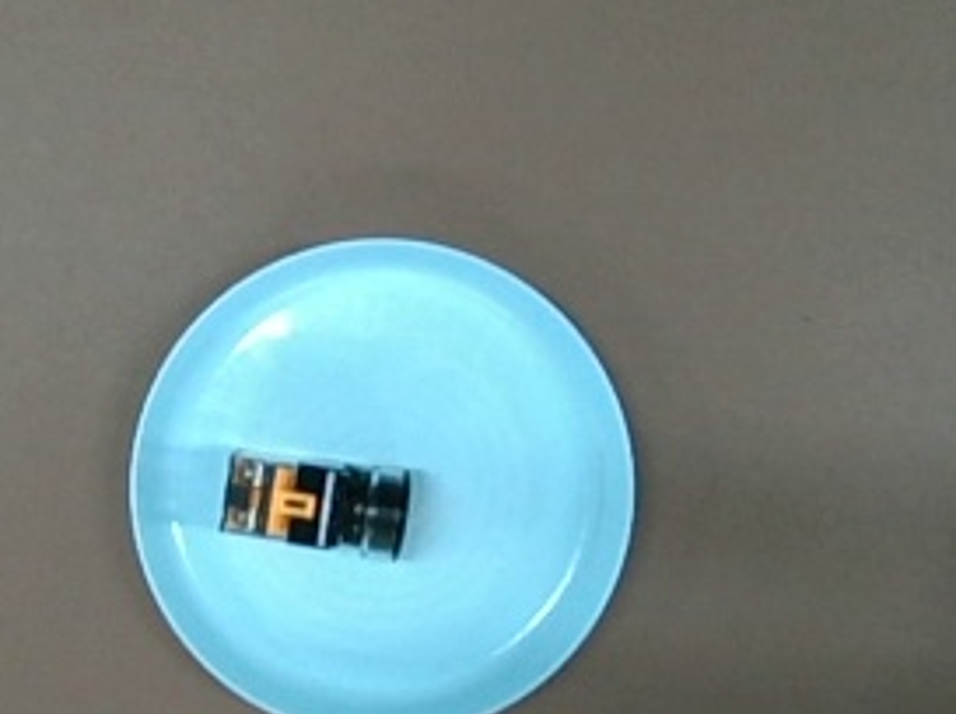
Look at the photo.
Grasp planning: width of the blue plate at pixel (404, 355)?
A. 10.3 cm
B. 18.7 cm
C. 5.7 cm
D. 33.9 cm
B. 18.7 cm
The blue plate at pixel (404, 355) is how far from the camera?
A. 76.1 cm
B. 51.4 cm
B. 51.4 cm
